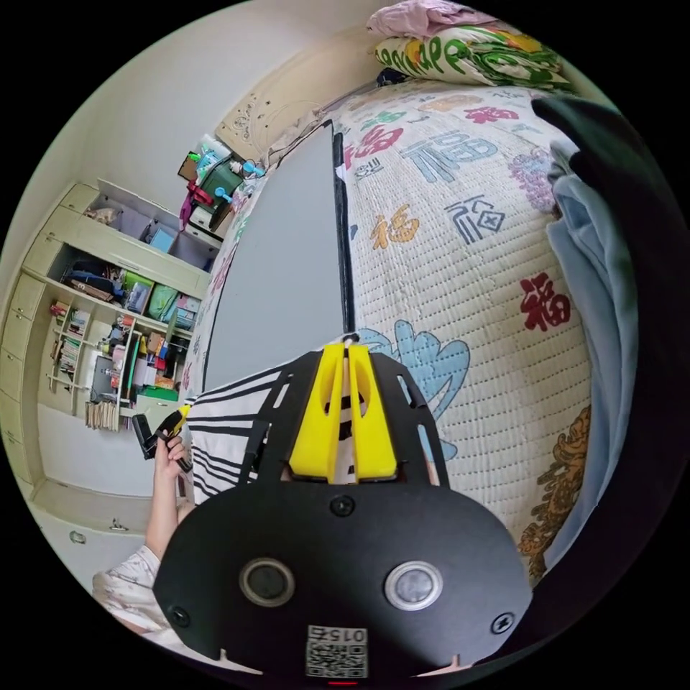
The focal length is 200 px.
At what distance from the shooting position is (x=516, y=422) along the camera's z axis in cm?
16.6

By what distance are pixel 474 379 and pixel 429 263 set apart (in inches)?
7.01

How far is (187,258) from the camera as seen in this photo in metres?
3.027

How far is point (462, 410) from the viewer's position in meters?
0.207

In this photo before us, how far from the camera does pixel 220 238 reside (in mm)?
2559

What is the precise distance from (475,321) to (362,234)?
276 mm

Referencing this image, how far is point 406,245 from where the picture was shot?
0.302 m

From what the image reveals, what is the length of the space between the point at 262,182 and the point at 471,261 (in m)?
1.932

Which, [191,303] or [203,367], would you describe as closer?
[203,367]

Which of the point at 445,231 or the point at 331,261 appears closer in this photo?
the point at 445,231

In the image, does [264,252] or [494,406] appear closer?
[494,406]

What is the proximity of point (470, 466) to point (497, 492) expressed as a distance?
0.157 feet

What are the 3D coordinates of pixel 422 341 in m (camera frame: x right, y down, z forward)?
(0.102, -0.014, 0.256)

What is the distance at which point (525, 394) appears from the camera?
166 mm

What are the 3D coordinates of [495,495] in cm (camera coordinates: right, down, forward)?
(17.0, 16.2, 15.5)

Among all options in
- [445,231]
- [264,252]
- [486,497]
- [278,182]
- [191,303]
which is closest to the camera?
[486,497]

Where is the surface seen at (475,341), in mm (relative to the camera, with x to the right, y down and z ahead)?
(156, -13, 214)

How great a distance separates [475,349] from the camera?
213 millimetres

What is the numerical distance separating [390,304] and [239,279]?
0.652 m

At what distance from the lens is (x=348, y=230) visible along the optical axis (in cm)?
38.2

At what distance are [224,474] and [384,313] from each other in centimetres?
43.8

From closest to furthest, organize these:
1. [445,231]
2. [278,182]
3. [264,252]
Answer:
[445,231] → [264,252] → [278,182]

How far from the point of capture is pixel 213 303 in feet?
3.056
